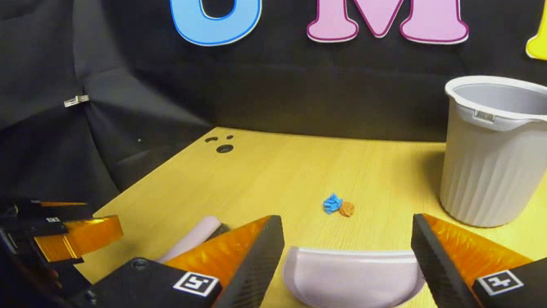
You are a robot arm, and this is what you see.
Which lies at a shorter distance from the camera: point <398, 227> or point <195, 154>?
point <398, 227>

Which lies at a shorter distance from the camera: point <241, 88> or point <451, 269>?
point <451, 269>

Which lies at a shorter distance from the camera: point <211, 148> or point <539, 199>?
point <539, 199>

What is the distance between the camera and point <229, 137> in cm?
80.8

